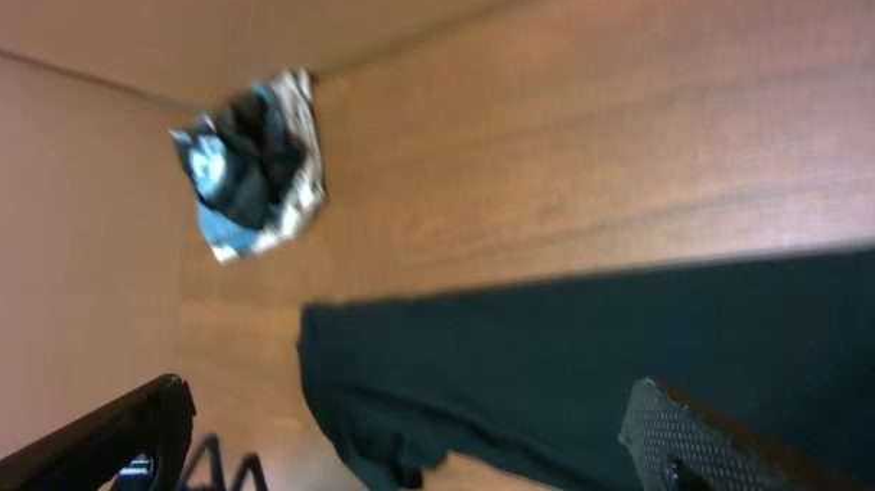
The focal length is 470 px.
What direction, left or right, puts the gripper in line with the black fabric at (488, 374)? Hmm, right.
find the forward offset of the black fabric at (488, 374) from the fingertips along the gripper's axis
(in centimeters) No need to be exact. That'd be 31 centimeters.
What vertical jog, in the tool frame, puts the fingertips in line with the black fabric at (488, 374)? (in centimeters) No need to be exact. Shift 27 centimeters down.
